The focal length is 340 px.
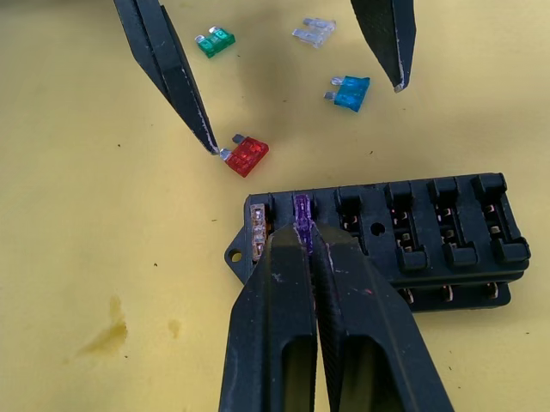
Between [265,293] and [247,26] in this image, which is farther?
[247,26]

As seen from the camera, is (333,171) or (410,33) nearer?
(410,33)

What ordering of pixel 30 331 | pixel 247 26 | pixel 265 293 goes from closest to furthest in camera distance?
pixel 265 293
pixel 30 331
pixel 247 26

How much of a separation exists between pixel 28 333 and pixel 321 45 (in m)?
0.197

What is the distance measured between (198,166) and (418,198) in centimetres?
9.8

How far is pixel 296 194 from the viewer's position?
125 mm

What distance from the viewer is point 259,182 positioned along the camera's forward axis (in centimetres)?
15.5

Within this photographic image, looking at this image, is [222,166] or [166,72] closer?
[166,72]

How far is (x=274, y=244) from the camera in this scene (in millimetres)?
79

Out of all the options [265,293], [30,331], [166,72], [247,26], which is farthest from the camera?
[247,26]

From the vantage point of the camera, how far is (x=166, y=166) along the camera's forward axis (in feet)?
0.529

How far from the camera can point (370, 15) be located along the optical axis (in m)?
0.128

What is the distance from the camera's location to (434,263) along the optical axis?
0.370ft

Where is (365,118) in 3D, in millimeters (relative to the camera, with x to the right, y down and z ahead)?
(44, -43, 163)

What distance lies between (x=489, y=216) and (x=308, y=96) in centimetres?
9.9

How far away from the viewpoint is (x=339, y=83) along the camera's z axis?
0.171 m

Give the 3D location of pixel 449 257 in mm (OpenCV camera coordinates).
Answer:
(59, 18, 111)

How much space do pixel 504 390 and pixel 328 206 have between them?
90mm

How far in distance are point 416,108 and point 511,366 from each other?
115mm

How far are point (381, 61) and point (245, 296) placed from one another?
0.110m

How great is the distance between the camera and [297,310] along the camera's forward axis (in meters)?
0.062

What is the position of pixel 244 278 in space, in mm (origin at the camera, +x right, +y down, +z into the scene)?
(-12, 29, 132)

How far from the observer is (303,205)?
0.114 meters
